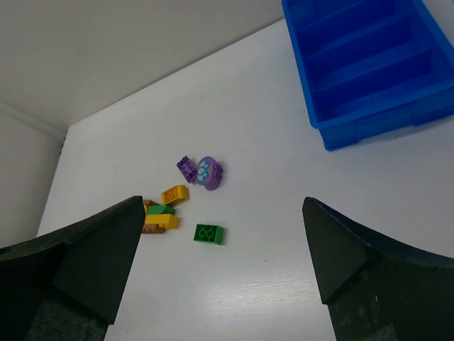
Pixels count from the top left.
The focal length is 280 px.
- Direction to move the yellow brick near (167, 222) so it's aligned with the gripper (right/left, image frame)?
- right
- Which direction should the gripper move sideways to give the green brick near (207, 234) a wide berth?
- right
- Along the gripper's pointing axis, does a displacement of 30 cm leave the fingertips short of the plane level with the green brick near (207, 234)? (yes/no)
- no
